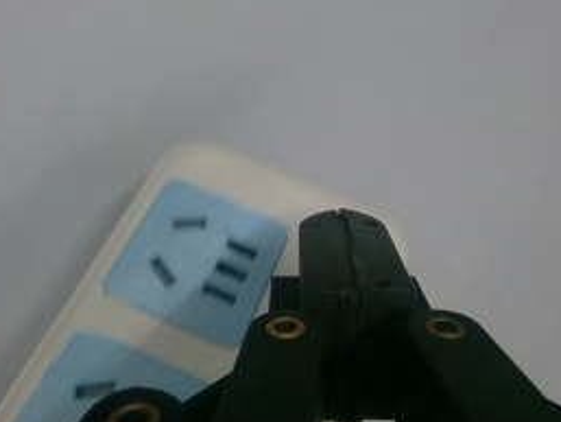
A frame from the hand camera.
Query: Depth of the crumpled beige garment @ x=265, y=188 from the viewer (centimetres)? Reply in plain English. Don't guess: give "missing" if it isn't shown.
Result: missing
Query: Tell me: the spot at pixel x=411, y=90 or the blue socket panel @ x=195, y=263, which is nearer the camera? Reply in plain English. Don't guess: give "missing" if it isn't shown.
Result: Comparing how far the spot at pixel x=411, y=90 and the blue socket panel @ x=195, y=263 are from the camera, the nearer is the blue socket panel @ x=195, y=263.
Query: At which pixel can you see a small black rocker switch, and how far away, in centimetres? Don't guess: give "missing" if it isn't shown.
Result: missing
